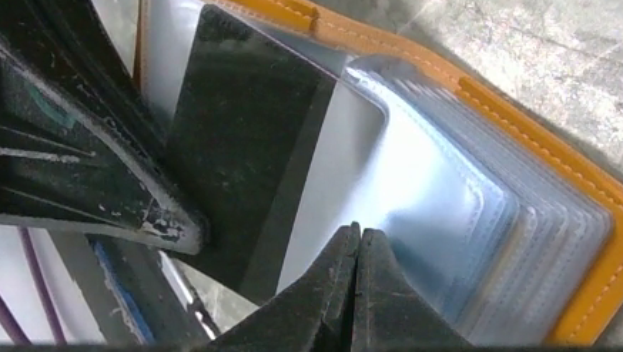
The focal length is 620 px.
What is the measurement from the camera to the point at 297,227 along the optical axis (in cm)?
16.9

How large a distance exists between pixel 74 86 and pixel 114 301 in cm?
23.1

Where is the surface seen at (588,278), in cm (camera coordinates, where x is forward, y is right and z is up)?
(12.2, 5.7, -2.1)

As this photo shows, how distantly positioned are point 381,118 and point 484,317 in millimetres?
49

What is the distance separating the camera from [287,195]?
0.548ft

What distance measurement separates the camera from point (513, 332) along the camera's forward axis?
0.130 metres

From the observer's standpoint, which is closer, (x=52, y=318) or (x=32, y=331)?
(x=52, y=318)

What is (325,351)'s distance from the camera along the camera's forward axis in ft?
0.260

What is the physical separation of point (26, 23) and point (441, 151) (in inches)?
4.44

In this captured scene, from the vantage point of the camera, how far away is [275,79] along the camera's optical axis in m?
0.155

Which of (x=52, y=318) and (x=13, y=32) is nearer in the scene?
(x=13, y=32)

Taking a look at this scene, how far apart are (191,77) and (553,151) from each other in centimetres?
9.6

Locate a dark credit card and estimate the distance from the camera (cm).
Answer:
(247,146), 16.8 cm

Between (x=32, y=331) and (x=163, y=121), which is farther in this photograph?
(x=32, y=331)

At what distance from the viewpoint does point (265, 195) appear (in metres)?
0.171

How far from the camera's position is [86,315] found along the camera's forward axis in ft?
1.427

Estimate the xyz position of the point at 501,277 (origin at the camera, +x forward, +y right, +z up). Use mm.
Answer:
(125, 39, -21)

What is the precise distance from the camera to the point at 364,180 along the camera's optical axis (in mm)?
149
